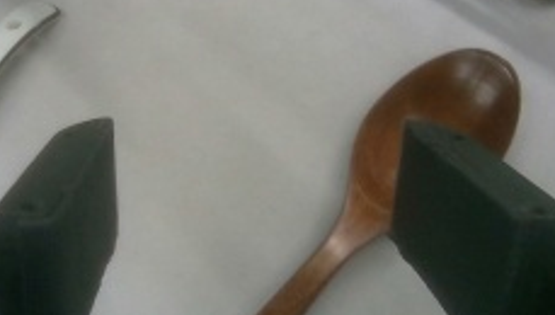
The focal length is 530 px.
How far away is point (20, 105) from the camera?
0.19 m

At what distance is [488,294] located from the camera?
0.08 metres

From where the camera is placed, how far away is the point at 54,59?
0.20m

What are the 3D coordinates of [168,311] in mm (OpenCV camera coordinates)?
(-34, 47, 162)

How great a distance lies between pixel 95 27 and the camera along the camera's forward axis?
0.20m

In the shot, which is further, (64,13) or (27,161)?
(64,13)

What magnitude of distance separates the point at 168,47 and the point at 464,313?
0.497 feet

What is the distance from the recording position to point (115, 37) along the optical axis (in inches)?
7.97

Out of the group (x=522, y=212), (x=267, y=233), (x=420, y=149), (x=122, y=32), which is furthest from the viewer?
(x=122, y=32)

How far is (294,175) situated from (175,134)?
0.145 ft

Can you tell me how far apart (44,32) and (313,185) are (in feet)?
0.41

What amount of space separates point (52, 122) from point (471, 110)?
0.14 meters

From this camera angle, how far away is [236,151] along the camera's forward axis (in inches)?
7.23

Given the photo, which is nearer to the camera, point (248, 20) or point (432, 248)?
point (432, 248)

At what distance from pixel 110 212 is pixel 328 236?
83 mm

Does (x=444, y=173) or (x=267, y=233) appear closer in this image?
(x=444, y=173)

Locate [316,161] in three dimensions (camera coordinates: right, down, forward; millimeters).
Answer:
(12, 1, 183)

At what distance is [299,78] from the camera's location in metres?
0.20

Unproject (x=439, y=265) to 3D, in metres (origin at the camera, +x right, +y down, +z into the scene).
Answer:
(0.025, 0.017, 0.089)

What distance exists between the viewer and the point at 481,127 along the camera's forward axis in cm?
17.1

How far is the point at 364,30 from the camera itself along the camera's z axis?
20.6 cm

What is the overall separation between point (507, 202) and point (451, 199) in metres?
0.01

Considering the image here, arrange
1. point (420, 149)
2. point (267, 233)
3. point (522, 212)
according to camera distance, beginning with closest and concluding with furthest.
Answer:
point (522, 212) < point (420, 149) < point (267, 233)
